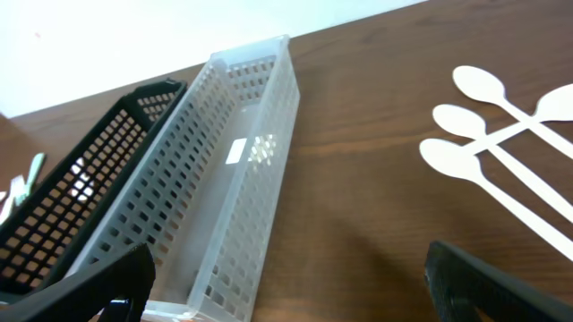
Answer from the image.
How far must you still advance to be level with the white spoon located at (478, 84)?
[1] 0.540 m
[2] 0.129 m
[3] 0.264 m
3

Which side of the fingers is the white spoon located at (478, 84) on, and how far over?
[1] right: 0.220 m
[2] left: 0.220 m
1

Which direction and how far sideways to align the fingertips with the white bin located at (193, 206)?
[1] left: 0.107 m
[2] right: 0.107 m
1

How far ahead of the fingertips, along the approach axis, is the white bin?
[1] 0.817 m
[2] 0.420 m
[3] 1.590 m
[4] 0.216 m
4

